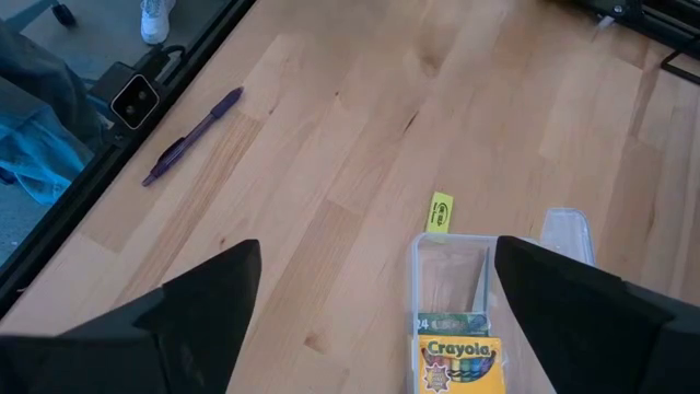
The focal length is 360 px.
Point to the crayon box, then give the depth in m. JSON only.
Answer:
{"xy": [459, 363], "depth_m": 0.289}

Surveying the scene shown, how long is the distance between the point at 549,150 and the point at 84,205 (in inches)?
19.32

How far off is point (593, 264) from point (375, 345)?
0.244 meters

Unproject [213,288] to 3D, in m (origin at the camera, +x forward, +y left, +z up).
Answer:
(0.076, 0.028, -0.020)

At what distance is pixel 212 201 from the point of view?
1.138 feet

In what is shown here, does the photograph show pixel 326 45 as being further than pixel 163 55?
Yes

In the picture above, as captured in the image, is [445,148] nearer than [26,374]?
No

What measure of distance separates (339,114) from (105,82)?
0.222m

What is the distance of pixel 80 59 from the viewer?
1151 millimetres

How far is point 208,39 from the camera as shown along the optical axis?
40.0 centimetres

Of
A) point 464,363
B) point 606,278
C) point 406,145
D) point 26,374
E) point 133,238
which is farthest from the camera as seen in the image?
point 406,145

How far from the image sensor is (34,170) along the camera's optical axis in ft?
2.793

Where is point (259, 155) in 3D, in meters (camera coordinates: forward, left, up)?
(0.366, 0.087, 0.042)

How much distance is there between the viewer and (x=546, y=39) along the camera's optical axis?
1.492ft

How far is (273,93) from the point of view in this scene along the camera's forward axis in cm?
39.1

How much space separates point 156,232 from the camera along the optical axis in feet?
1.092

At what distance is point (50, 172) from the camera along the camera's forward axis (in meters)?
0.833

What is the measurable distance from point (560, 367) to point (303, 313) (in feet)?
0.885
